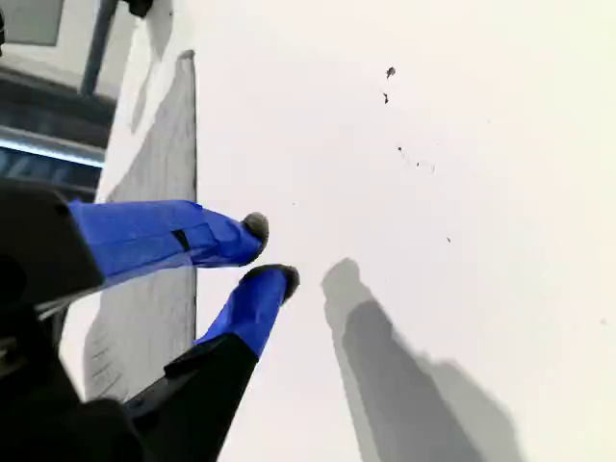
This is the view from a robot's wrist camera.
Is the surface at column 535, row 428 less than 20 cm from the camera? Yes.
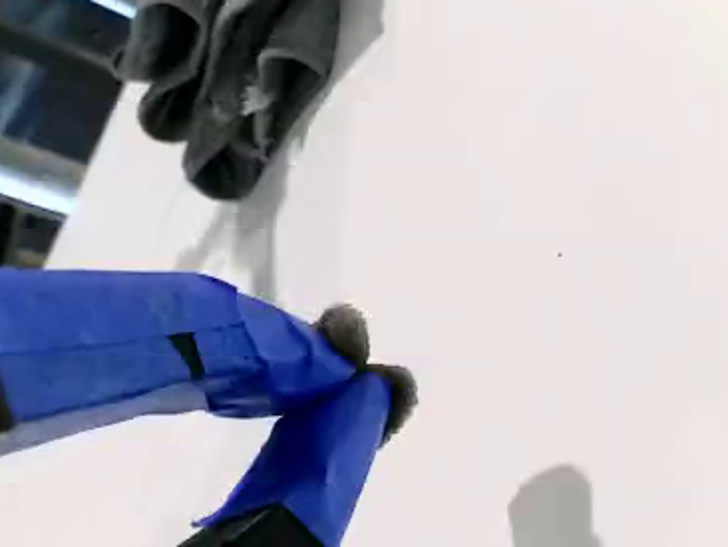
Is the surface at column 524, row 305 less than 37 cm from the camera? Yes.
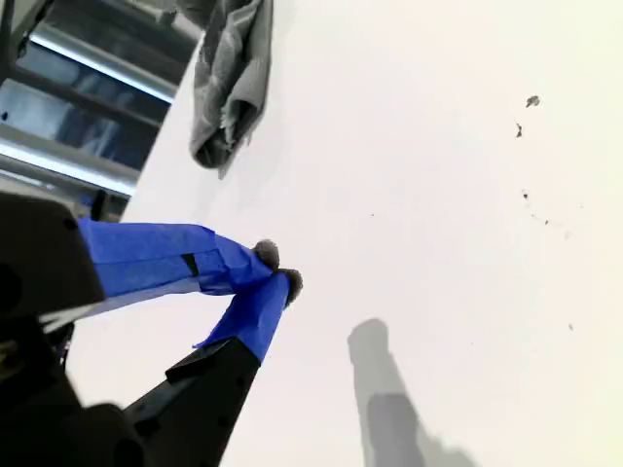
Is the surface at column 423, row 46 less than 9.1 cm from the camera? No.
